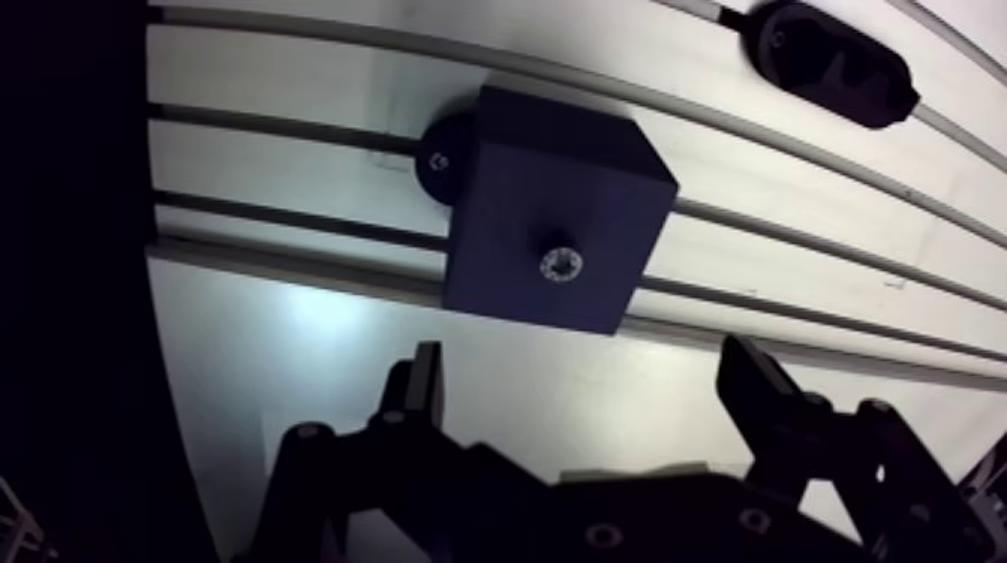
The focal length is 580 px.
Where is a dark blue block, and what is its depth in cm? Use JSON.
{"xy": [555, 210], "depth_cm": 20.6}
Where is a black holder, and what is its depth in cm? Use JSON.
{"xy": [833, 62], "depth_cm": 19.7}
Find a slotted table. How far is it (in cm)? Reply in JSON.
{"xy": [300, 163], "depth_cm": 26.7}
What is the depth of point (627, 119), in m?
0.25
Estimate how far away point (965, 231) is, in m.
0.29
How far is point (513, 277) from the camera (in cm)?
22.3
